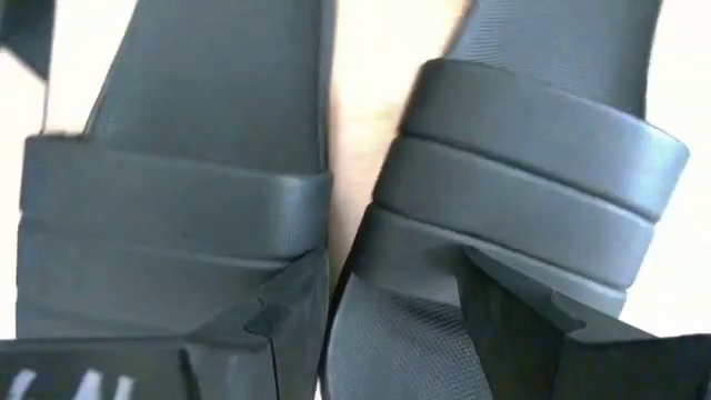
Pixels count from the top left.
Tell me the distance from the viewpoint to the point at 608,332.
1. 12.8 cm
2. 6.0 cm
2.
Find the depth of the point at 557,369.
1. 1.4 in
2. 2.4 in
2.
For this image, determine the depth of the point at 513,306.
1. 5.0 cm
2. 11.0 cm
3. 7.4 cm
3.
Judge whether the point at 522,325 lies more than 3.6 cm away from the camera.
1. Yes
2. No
1.
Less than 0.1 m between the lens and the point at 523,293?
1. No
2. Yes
2.
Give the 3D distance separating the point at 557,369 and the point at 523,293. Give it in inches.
0.7 in
